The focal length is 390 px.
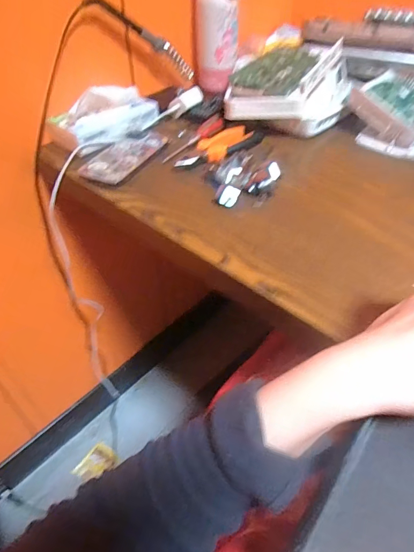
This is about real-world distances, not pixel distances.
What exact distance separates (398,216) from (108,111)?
0.422m

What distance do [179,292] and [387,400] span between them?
926mm

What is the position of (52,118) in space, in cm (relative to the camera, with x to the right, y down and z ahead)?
(-21.9, -22.3, 55.9)

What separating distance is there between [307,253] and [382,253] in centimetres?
7.7

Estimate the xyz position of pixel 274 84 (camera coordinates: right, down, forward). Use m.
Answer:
(0.097, -0.272, 0.562)

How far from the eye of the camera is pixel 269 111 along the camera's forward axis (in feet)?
1.857

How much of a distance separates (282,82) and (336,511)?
534 millimetres

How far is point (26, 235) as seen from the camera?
790mm

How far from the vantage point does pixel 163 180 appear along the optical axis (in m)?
0.522

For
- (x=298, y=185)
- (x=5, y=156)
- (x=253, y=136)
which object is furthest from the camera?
(x=5, y=156)

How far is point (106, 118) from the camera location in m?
0.575

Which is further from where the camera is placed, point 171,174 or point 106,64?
point 106,64

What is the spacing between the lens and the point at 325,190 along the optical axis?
0.503 m

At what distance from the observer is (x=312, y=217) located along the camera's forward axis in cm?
47.2

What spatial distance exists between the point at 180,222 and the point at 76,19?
1.059 feet

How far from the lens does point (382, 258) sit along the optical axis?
0.414m

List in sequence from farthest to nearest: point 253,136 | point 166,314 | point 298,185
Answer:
1. point 166,314
2. point 253,136
3. point 298,185

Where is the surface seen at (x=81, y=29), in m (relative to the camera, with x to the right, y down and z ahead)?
(-0.172, -0.339, 0.542)

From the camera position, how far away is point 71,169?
543mm

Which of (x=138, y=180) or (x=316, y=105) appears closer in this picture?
(x=138, y=180)

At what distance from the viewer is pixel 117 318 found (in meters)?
0.930

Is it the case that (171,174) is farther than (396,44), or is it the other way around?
(396,44)

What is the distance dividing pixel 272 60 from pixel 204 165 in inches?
8.68
